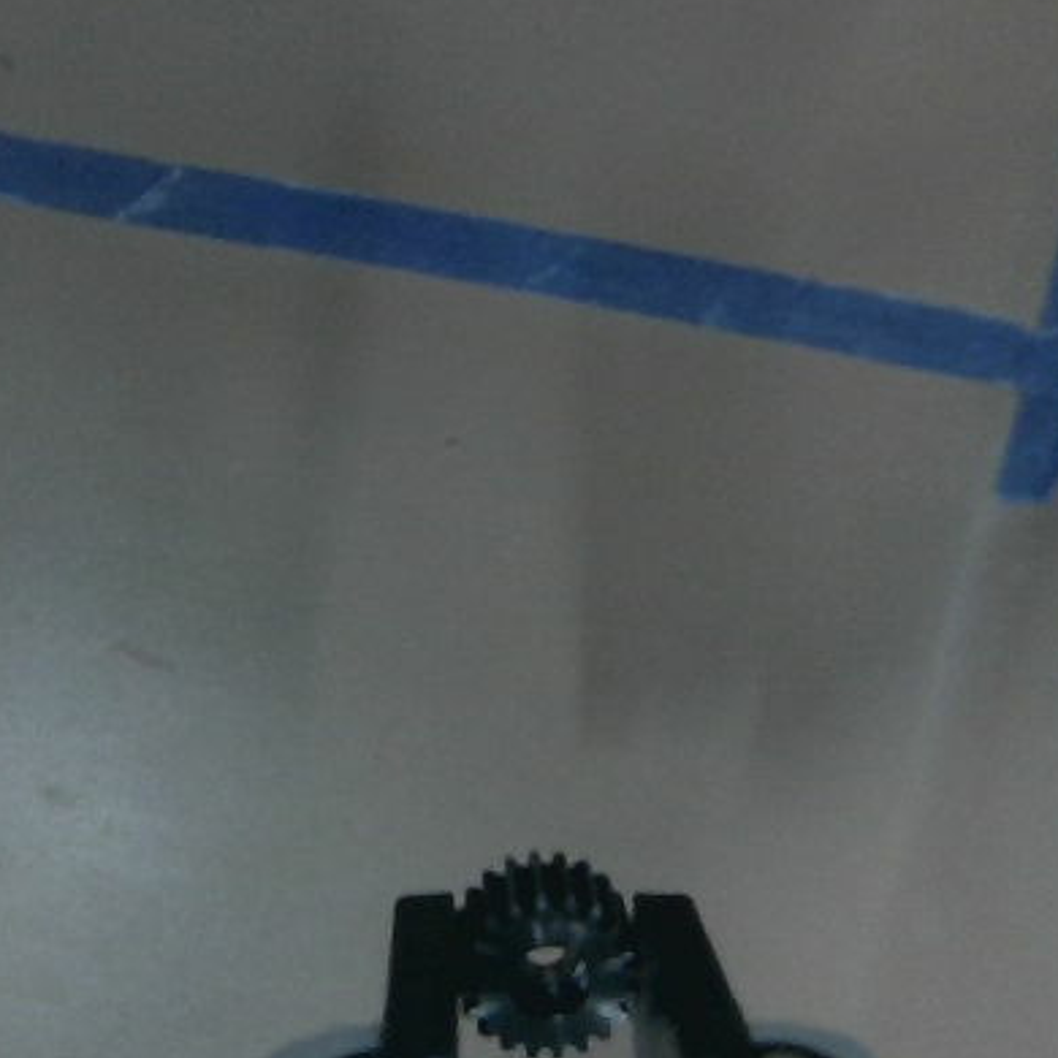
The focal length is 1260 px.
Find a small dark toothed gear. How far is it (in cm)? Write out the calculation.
Pixel: (549, 939)
Endpoints: (545, 860), (551, 1050)
Apparent size = √((551 - 545)² + (1050 - 860)²) = 190 px
Actual size ≈ 2.2 cm
Distance = focal length · actual size / apparent size = 1260 · 2.2 / 190 = 14.6 cm
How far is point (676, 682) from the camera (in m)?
0.200
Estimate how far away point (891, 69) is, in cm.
18.3
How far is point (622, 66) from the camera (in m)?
0.185
